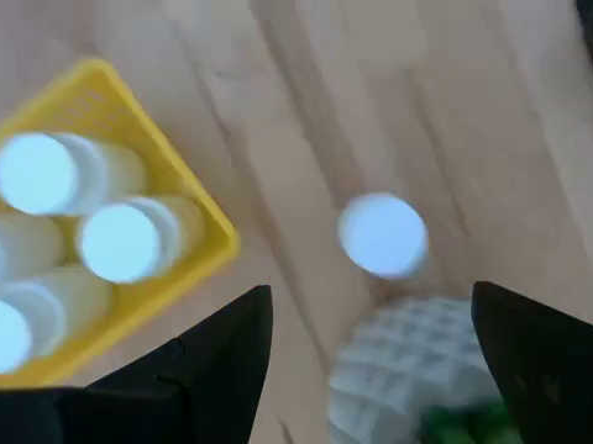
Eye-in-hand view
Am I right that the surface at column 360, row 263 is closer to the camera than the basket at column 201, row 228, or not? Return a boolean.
True
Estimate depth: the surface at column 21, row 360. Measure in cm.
18.7 cm.
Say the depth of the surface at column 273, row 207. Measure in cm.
25.0 cm.
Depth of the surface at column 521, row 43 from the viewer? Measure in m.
0.232 m.
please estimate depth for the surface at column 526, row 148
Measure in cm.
23.7 cm.
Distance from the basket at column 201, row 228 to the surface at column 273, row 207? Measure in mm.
50 mm.
